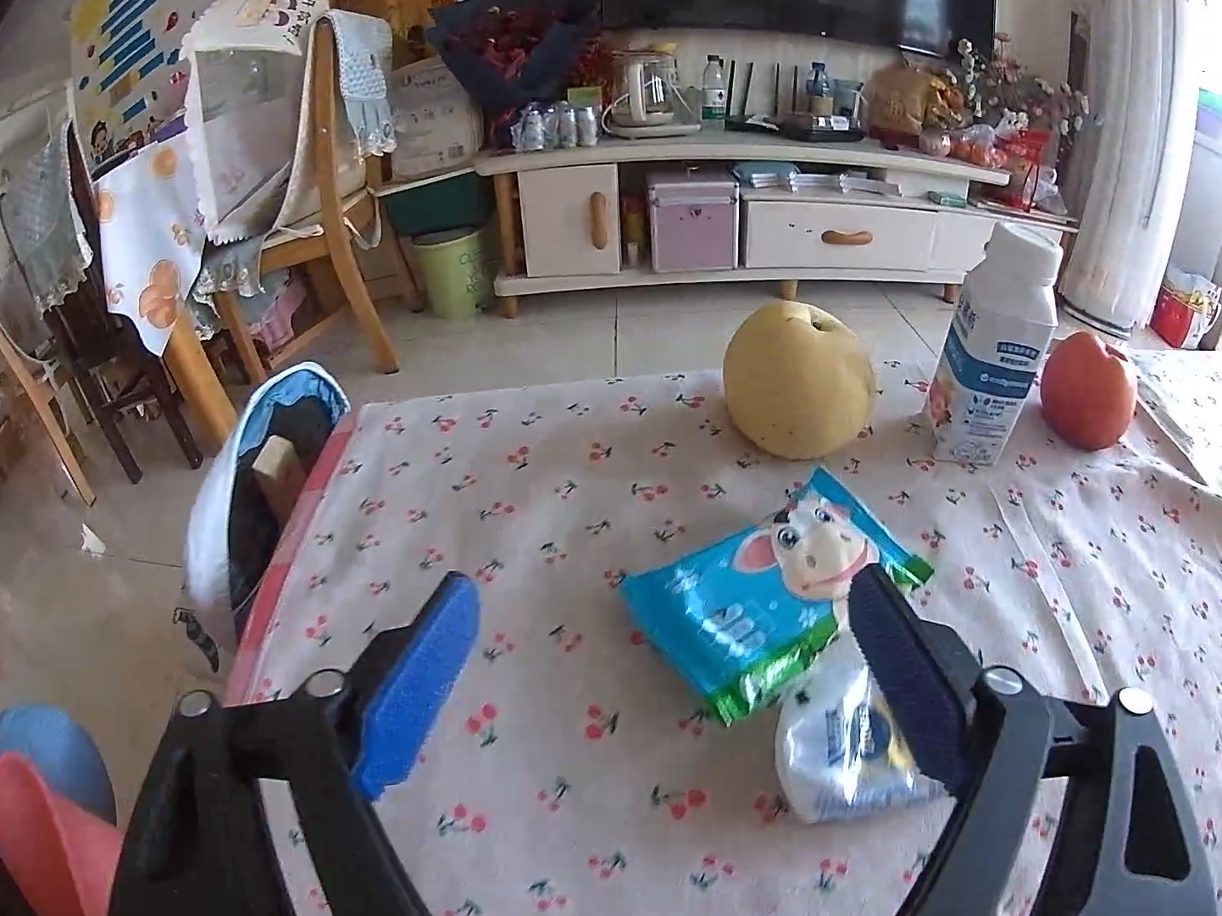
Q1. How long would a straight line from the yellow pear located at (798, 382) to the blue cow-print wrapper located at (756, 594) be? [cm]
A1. roughly 10 cm

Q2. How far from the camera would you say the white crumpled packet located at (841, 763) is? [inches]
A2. Its depth is about 5 in.

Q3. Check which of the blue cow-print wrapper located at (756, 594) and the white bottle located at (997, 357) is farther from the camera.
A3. The white bottle is further away.

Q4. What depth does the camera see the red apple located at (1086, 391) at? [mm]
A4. 251 mm from the camera.

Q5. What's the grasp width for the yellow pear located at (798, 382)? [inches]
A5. Something like 3 in.

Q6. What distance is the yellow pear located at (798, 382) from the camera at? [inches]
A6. Estimated at 9 in.

